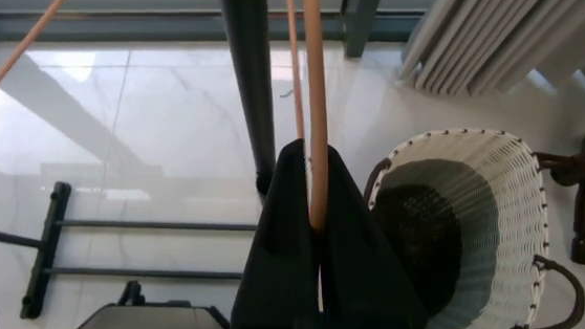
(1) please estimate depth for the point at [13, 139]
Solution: 116.9 centimetres
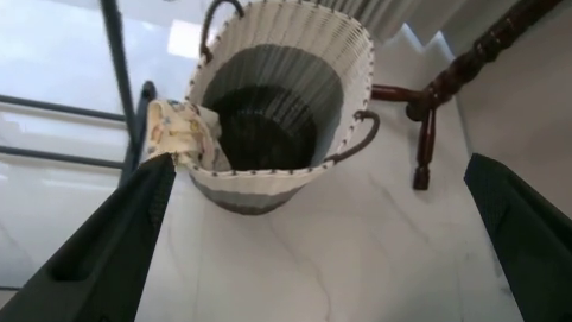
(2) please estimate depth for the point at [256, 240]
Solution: 109.0 centimetres
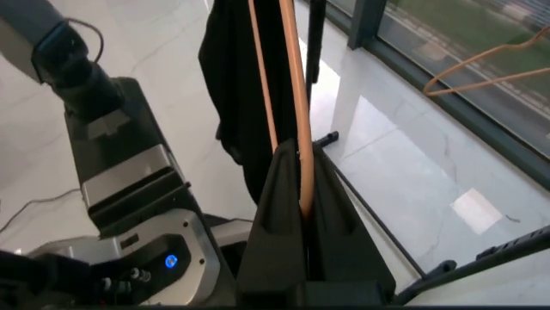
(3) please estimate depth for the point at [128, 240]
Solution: 39.1 centimetres
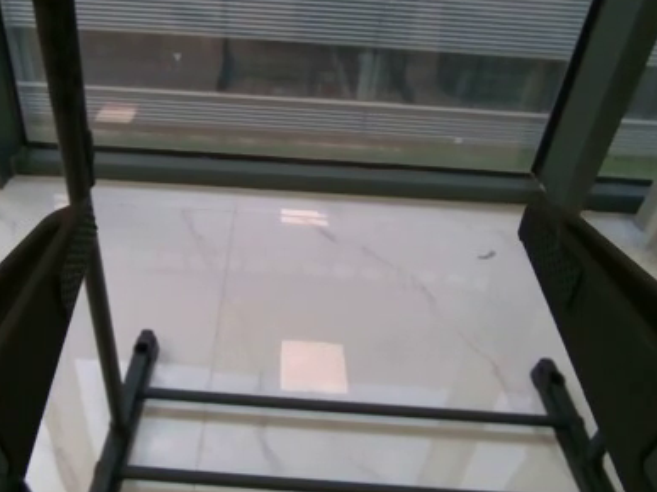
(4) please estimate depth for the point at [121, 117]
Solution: 142.6 centimetres
